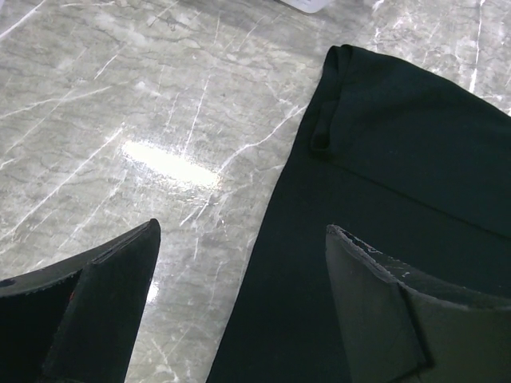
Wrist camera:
Give me the fingertip distance to the black cloth at pixel (400, 159).
(a) 24.8 cm
(b) 48.1 cm
Answer:
(a) 24.8 cm
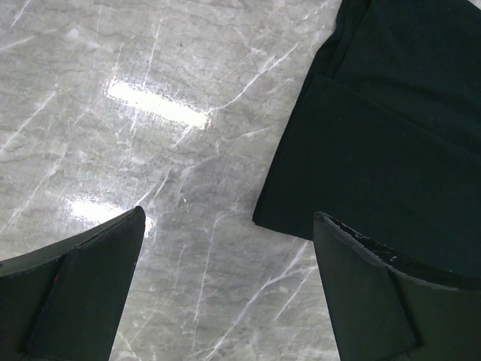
Give me the fingertip distance to the black cloth at pixel (378, 152).
(a) 98.1 cm
(b) 55.8 cm
(c) 31.8 cm
(d) 18.1 cm
Answer:
(d) 18.1 cm
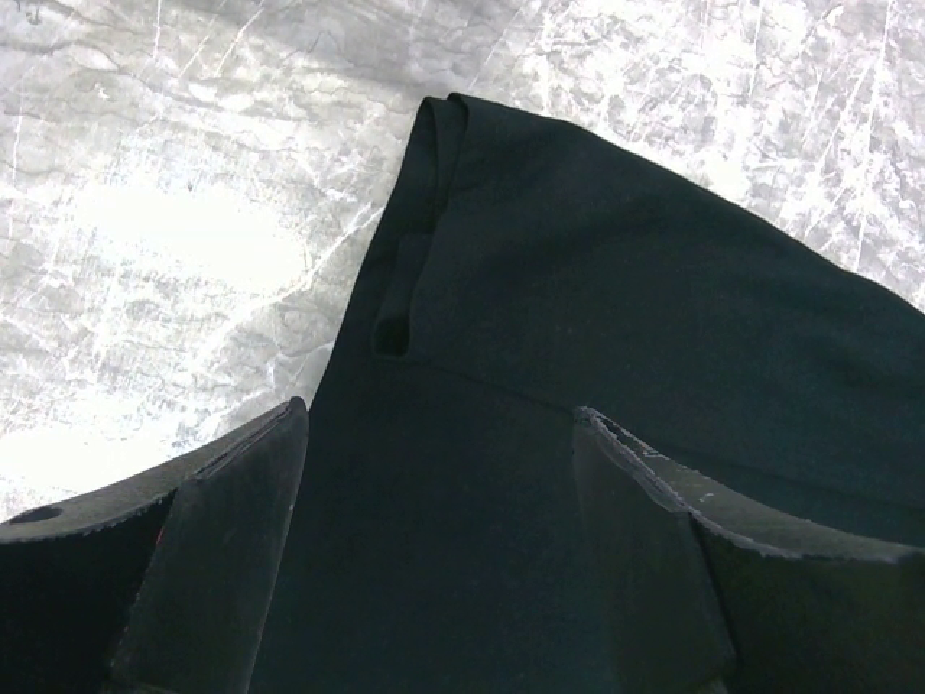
Give me the fingertip distance to the large plain black cloth t-shirt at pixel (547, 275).
(a) 9.5 cm
(b) 6.0 cm
(c) 15.0 cm
Answer:
(c) 15.0 cm
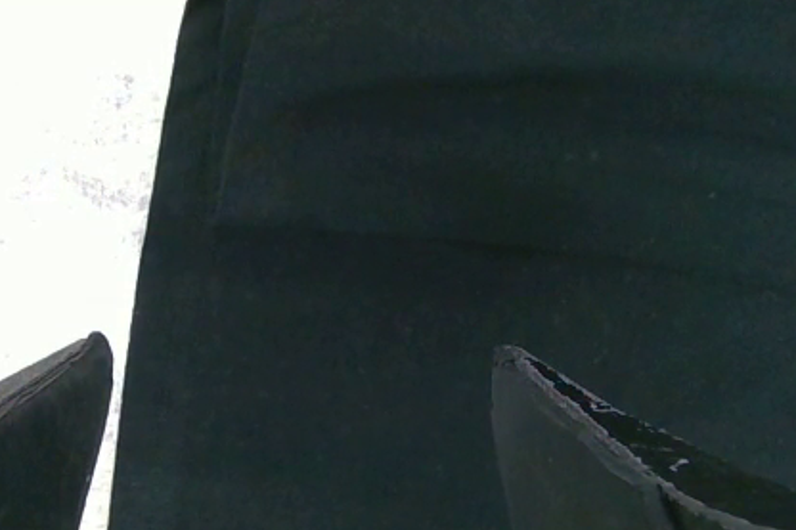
Give me the fingertip distance to the black cloth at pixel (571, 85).
(a) 27.6 cm
(b) 12.6 cm
(c) 60.6 cm
Answer:
(b) 12.6 cm
